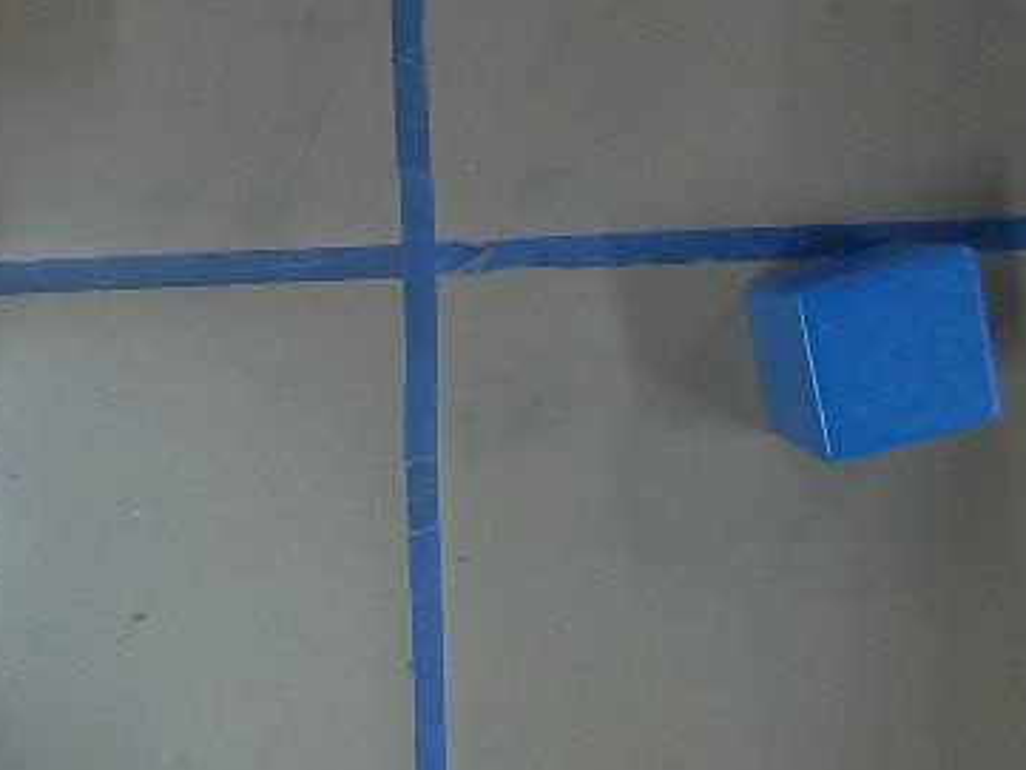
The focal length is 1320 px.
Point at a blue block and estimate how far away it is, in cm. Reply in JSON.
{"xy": [871, 342], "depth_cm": 35.3}
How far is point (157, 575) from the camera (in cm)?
42.3
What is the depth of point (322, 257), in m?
0.40
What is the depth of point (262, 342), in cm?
40.6
